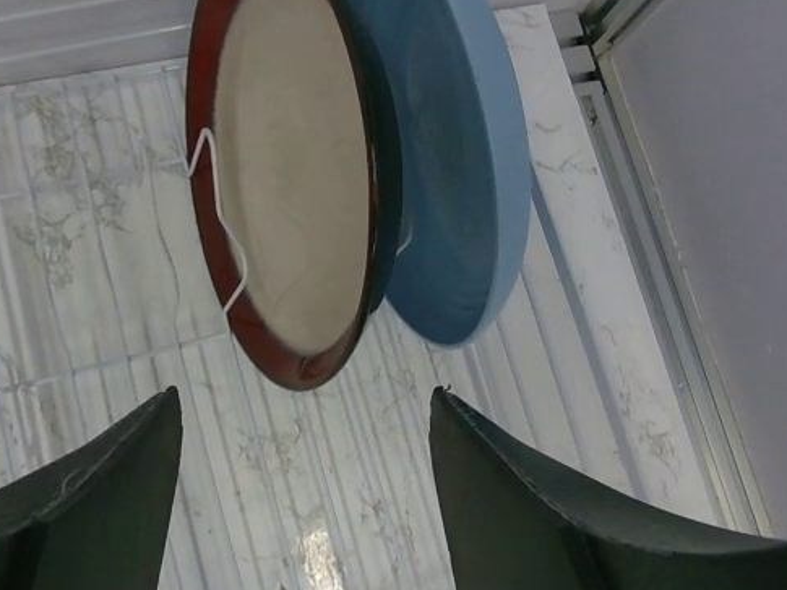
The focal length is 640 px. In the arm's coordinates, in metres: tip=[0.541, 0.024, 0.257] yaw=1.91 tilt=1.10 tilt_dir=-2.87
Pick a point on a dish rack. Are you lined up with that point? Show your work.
Dish rack: pixel (31, 294)
Spot straight below the gripper: (262, 445)
Error right in the picture: about -0.138 m
Error up in the picture: about 0.089 m
Picture right, in the arm's axes = (cos(yaw), sin(yaw)) = (cos(1.91), sin(1.91)) = (-0.333, 0.943)
Picture up, in the arm's axes = (-sin(yaw), cos(yaw)) = (-0.943, -0.333)
Move = error right * picture right + error up * picture up = -0.138 * (-0.333, 0.943) + 0.089 * (-0.943, -0.333) = (-0.038, -0.160) m
New position = tip + move = (0.541, 0.024) + (-0.038, -0.160) = (0.503, -0.136) m
Length of the move = sqrt((-0.038)^2 + (-0.160)^2) = 0.164 m
Lined up (within 0.02 m)? 0.164 >= 0.02, so no
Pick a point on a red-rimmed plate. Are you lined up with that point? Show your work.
Red-rimmed plate: pixel (288, 83)
Spot straight below the gripper: (262, 445)
Error right in the picture: about 0.005 m
Error up in the picture: about 0.150 m
Picture right, in the arm's axes = (cos(yaw), sin(yaw)) = (cos(1.91), sin(1.91)) = (-0.333, 0.943)
Picture up, in the arm's axes = (-sin(yaw), cos(yaw)) = (-0.943, -0.333)
Move = error right * picture right + error up * picture up = 0.005 * (-0.333, 0.943) + 0.150 * (-0.943, -0.333) = (-0.143, -0.045) m
New position = tip + move = (0.541, 0.024) + (-0.143, -0.045) = (0.398, -0.021) m
Length of the move = sqrt((-0.143)^2 + (-0.045)^2) = 0.150 m
Lined up (within 0.02 m)? 0.150 >= 0.02, so no
